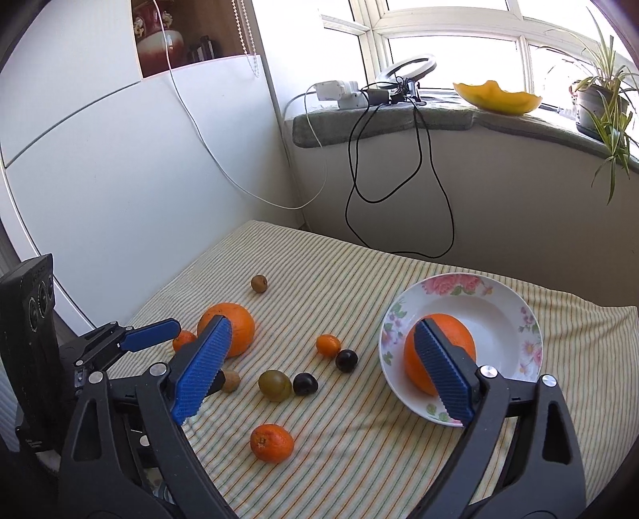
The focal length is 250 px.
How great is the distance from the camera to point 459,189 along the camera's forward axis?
0.411 metres

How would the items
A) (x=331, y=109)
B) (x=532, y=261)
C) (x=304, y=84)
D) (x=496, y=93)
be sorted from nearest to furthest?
(x=496, y=93), (x=532, y=261), (x=331, y=109), (x=304, y=84)

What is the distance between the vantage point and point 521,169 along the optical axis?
1.007 ft

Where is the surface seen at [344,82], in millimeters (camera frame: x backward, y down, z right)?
(-443, -371, 52)

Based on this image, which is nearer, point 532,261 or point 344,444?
point 344,444

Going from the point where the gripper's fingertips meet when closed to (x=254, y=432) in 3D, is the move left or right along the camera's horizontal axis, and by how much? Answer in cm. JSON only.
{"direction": "left", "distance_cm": 5.9}

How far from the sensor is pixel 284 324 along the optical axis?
0.301 metres

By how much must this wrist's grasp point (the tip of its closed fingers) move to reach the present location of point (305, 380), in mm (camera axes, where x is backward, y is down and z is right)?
(-86, 87, -16)

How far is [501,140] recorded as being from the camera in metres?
0.305

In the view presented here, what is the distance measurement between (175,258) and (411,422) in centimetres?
48.4

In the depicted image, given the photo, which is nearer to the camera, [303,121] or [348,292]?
[348,292]

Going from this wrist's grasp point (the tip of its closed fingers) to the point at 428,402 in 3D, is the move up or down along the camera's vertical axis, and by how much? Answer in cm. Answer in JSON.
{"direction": "down", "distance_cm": 9.1}

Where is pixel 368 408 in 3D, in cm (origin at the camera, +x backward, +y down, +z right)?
(-19.6, 14.7, 4.6)

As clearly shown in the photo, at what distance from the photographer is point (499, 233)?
0.403 meters

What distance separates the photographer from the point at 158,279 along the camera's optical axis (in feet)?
1.362

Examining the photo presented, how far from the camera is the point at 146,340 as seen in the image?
169 mm

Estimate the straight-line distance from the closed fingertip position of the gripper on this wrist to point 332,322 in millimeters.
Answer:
167

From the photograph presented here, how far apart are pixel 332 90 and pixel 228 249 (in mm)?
420

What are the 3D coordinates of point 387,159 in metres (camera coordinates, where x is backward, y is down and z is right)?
(-0.461, -0.187, 0.136)

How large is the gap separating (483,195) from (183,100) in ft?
1.993

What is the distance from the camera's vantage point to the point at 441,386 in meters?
0.075

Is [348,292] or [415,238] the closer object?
[348,292]

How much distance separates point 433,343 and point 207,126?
52.8 cm

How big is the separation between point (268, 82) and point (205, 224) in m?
0.387

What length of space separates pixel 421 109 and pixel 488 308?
1.156ft

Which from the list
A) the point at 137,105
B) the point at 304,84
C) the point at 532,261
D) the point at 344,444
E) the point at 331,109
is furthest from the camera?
the point at 304,84

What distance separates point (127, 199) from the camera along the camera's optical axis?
331 mm
